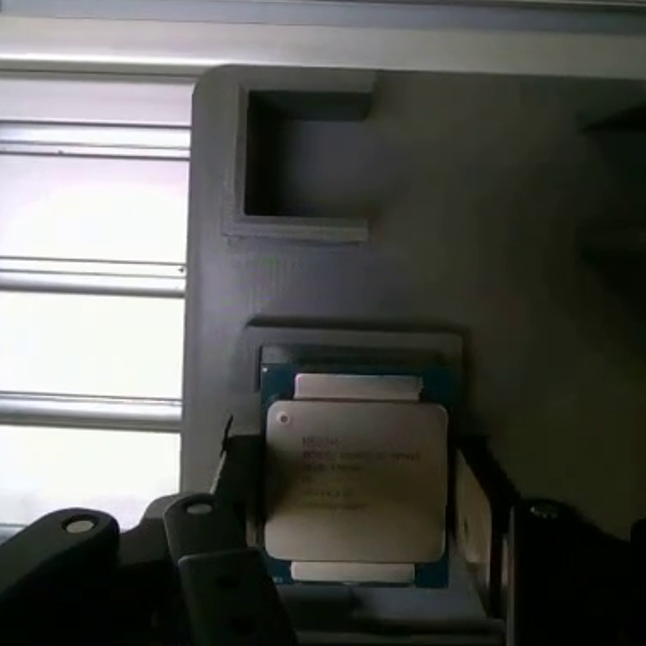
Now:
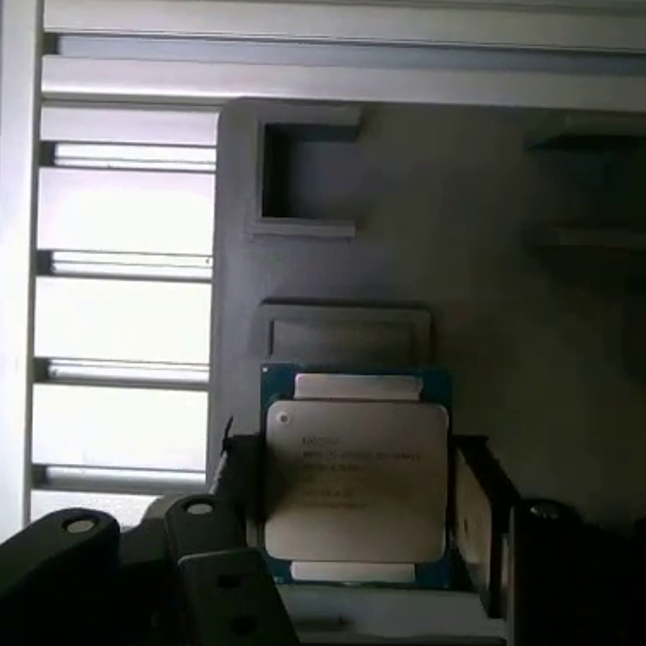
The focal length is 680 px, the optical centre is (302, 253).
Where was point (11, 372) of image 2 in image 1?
out of view
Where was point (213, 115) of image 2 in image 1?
[187, 88]
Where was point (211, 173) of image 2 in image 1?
[185, 161]
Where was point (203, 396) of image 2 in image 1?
[173, 437]
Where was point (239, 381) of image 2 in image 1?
[219, 415]
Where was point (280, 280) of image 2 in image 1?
[270, 294]
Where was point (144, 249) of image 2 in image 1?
[102, 256]
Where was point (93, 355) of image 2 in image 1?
[38, 388]
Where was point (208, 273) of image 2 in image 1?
[180, 285]
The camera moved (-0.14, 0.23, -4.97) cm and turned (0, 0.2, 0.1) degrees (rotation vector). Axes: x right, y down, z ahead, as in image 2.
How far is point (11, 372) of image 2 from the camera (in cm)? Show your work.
In image 1: out of view, so can't triangulate
Depth by eye ≈ 24.8 cm
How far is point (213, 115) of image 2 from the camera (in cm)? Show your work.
In image 1: (187, 88)
Lens distortion: small
With the camera's turn undone = (187, 88) rotated by (0, -0.2, -0.1) degrees = (184, 88)
Disparity in x = 184 - 213 = -29 px
Pixels from centre = 184 - 302 = -118 px
Depth = (focal length * move right - pixels from centre * move ahead) / disparity = (680 * (-0.14) - (-118) * (-4.97)) / (-29) = (-95.2 - 586.46) / (-29) = -681.66 / (-29) = 23.5 cm
